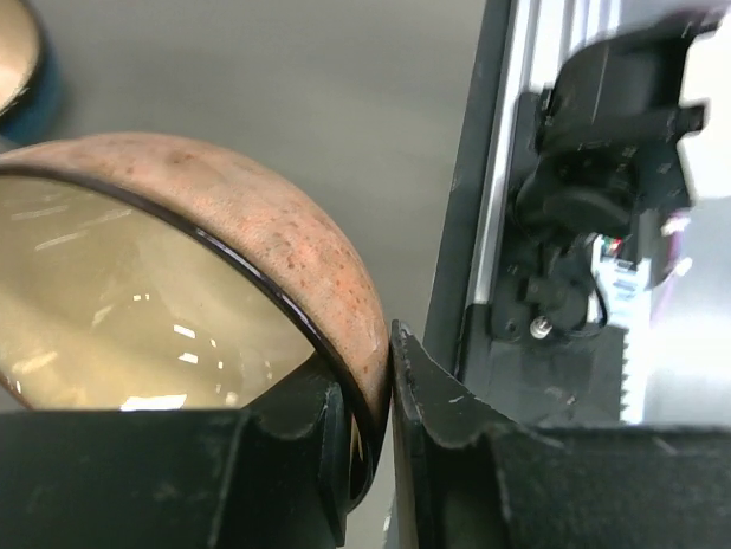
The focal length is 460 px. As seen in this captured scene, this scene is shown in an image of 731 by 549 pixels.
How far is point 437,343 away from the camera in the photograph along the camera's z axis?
0.32m

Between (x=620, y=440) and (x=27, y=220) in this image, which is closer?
(x=620, y=440)

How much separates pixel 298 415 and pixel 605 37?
23.9cm

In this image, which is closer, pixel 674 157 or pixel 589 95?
pixel 674 157

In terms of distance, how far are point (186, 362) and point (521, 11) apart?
384mm

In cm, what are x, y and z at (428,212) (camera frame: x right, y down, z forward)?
(4.6, -4.5, 33.6)

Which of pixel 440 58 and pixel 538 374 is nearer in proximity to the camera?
pixel 538 374

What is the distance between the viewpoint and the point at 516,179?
1.117 feet

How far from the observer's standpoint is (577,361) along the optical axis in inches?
12.46

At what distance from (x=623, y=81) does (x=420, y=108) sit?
170mm

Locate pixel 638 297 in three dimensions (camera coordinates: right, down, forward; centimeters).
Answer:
(20.0, 1.7, 33.6)

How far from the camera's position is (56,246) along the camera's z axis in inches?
5.01

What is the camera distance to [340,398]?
0.09 metres

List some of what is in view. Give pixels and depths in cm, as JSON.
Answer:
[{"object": "pinkish-tan bowl", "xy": [221, 225], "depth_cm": 8.3}]

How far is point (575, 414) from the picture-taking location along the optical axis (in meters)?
0.31

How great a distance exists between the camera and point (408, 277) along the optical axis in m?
0.33

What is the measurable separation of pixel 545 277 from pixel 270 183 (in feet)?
0.87

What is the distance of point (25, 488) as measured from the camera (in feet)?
0.10
